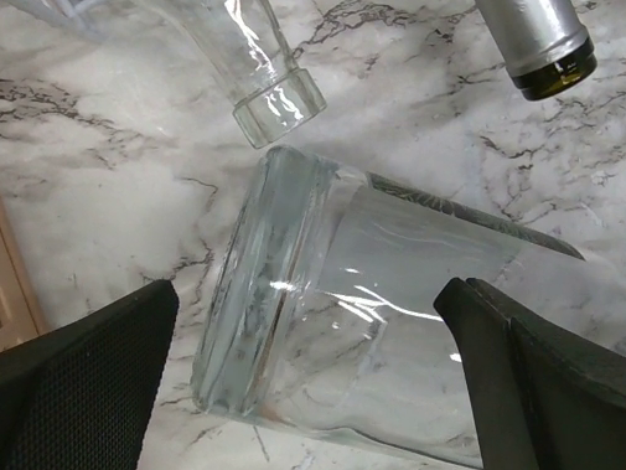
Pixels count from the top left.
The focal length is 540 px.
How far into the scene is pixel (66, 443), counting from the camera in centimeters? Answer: 9.1 centimetres
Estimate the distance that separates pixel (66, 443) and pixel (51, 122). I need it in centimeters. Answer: 15.6 centimetres
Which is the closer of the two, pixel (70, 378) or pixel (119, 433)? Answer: Pixel (70, 378)
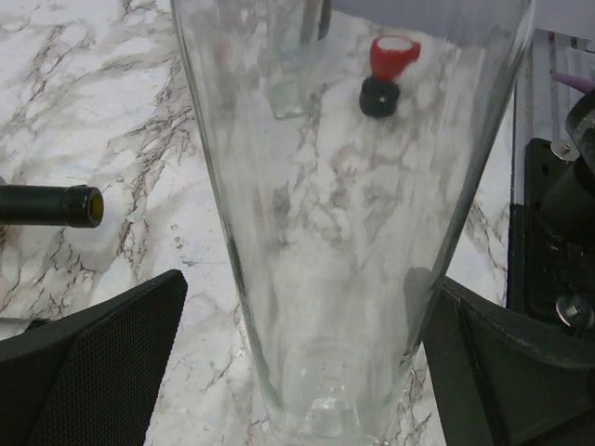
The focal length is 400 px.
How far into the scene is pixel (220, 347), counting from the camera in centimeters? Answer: 28.3 centimetres
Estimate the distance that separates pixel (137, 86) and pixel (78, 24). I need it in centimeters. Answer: 13.3 centimetres
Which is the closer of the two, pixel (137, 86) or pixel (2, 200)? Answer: Pixel (2, 200)
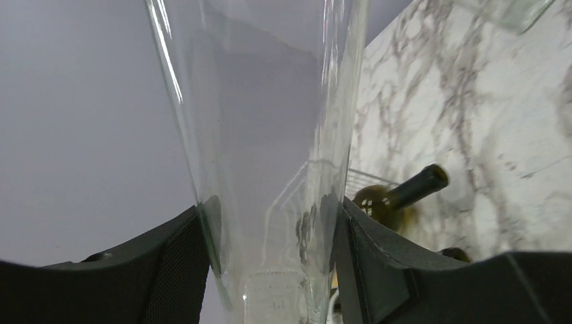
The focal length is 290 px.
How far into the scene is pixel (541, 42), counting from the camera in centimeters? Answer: 30.3 centimetres
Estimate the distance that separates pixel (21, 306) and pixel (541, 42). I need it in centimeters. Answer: 42.6 centimetres
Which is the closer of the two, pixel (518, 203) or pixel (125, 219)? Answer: Pixel (518, 203)
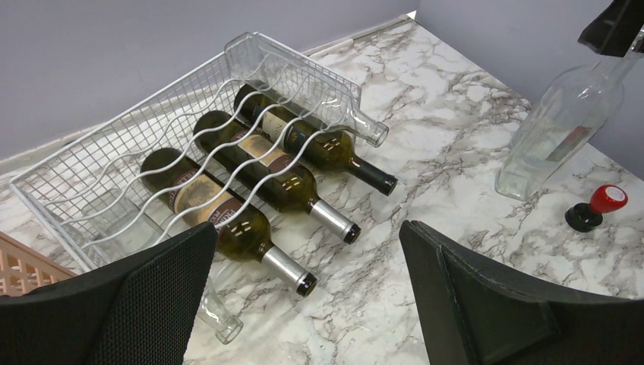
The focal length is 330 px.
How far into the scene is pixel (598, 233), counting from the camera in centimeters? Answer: 48.6 centimetres
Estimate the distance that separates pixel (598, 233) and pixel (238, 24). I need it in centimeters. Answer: 69.7 centimetres
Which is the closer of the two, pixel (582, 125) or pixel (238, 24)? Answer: Pixel (582, 125)
